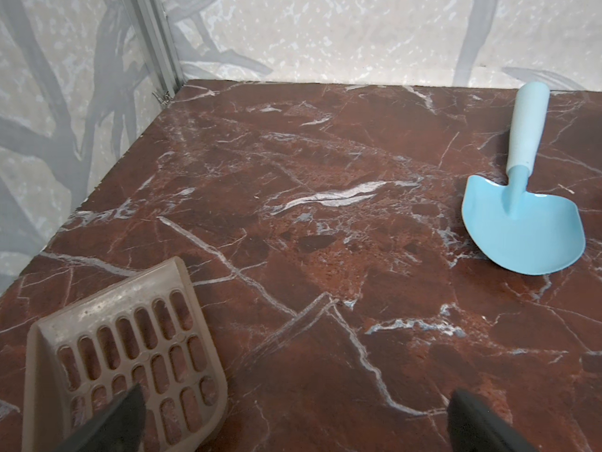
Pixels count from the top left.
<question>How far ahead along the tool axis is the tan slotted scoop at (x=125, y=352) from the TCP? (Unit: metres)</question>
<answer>0.069</answer>
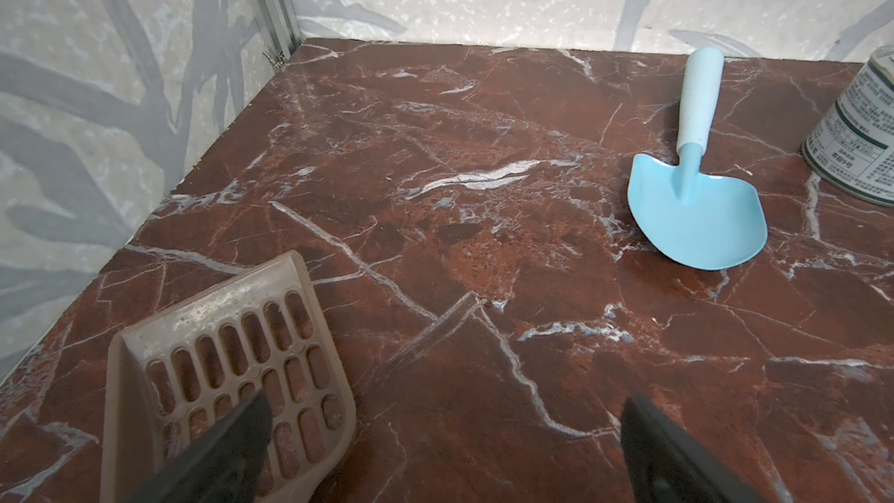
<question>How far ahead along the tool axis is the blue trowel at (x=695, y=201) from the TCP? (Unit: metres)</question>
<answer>0.135</answer>
